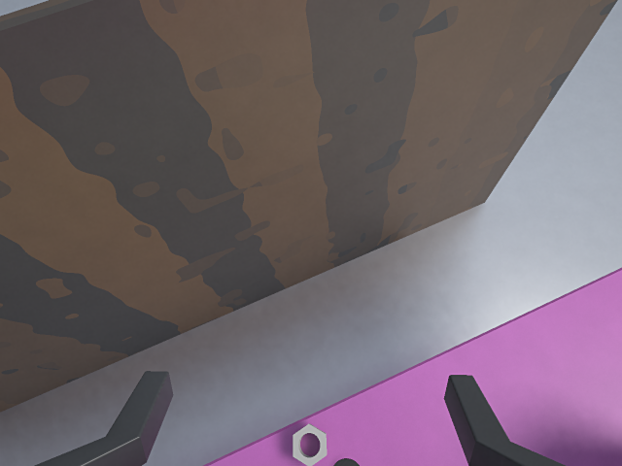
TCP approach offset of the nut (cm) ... 9.3
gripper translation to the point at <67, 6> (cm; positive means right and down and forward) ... [-20.2, -14.2, 26.7]
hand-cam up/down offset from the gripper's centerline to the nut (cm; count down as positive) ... 16.8
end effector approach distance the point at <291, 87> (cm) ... 41.7
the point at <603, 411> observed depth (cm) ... 31.0
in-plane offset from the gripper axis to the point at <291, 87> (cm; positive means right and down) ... [-2.6, -6.4]
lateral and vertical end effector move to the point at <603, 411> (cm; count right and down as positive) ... [23.2, 14.8]
